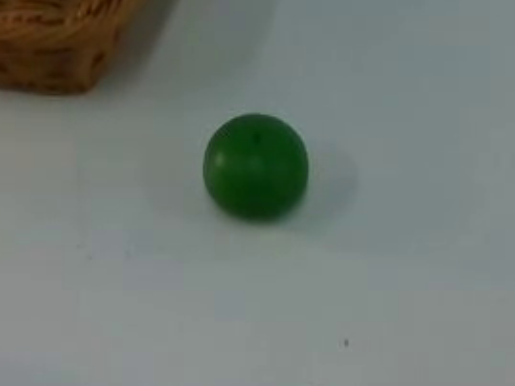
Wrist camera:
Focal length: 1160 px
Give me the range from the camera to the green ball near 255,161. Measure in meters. 0.455 m
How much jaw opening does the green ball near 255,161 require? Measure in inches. 1.6 in
